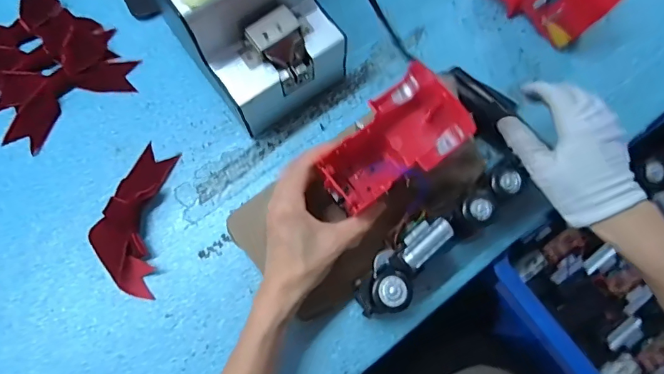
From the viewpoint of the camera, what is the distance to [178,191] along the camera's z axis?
0.464 metres

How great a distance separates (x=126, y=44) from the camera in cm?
51.3

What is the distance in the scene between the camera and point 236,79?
18.96 inches

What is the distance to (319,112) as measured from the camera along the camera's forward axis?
19.22 inches

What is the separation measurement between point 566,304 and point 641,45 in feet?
1.065

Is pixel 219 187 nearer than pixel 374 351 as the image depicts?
No

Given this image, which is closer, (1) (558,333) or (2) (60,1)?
(1) (558,333)

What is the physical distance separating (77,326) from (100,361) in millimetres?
42

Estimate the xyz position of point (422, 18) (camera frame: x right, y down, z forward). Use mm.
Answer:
(107, -198, 519)

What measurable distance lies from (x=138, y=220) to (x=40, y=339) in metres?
0.142

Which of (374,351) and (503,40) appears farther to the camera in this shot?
(503,40)

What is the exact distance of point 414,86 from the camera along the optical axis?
0.370m

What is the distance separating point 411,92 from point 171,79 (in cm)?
28.5

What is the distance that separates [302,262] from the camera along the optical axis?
358 millimetres

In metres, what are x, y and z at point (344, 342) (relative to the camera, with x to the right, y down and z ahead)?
(0.012, 0.149, 0.423)

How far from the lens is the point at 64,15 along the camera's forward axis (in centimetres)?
50.9

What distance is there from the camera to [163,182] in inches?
18.17

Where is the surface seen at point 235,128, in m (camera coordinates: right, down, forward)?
(-0.106, -0.064, 0.484)

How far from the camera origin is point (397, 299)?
0.362m

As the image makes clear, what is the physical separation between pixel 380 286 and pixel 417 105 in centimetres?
15.5

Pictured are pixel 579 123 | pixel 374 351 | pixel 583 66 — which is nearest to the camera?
pixel 579 123

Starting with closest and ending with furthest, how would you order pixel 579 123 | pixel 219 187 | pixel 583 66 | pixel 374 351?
pixel 579 123 < pixel 374 351 < pixel 219 187 < pixel 583 66

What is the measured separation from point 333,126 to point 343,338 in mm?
221
